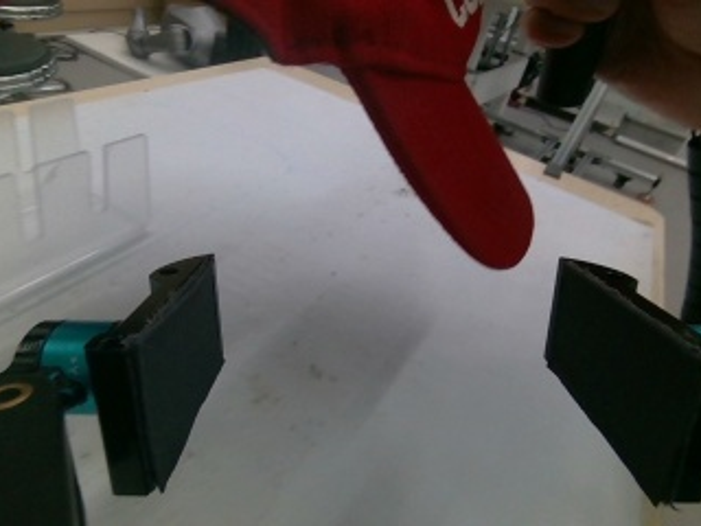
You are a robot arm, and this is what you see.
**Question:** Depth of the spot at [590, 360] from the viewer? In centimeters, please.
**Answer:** The spot at [590, 360] is at a depth of 8.9 centimeters.

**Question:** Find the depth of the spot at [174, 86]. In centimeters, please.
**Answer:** The estimated depth of the spot at [174, 86] from the camera is 60.1 centimeters.

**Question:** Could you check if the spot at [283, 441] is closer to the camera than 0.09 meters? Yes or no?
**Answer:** no

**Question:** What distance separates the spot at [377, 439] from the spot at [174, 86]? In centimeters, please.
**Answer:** Going straight from the spot at [377, 439] to the spot at [174, 86] covers 53.9 centimeters.

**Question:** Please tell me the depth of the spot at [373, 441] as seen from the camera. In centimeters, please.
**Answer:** The distance between the lens and the spot at [373, 441] is 23.1 centimeters.

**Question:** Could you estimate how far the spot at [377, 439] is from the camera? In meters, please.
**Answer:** From the viewpoint of this photo, the spot at [377, 439] is 0.233 meters away.

